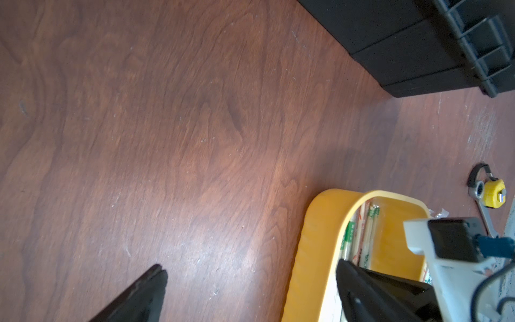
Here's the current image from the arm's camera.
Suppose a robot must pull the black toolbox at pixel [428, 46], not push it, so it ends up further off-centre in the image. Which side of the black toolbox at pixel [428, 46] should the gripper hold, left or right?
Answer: right
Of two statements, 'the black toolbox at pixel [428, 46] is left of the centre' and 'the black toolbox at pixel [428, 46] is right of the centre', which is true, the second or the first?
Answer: the second
